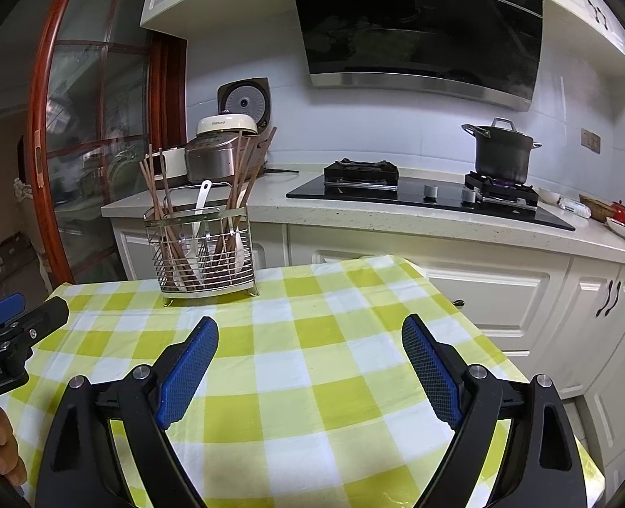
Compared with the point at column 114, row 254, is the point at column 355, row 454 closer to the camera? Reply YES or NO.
YES.

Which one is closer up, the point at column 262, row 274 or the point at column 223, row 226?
point at column 223, row 226

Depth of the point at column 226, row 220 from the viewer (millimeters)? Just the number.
331

